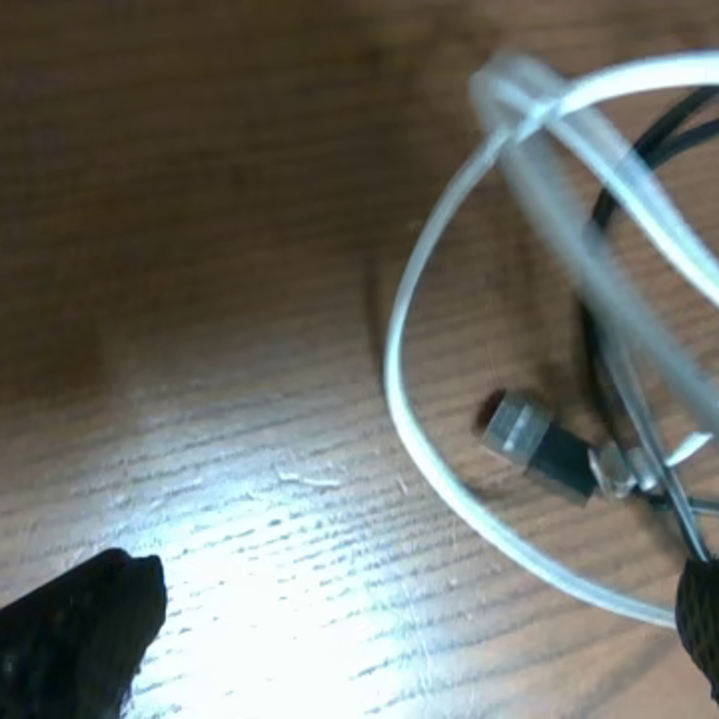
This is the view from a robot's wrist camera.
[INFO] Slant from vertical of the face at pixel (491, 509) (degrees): 90
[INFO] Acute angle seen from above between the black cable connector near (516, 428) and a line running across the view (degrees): 33
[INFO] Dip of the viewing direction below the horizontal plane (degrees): 73
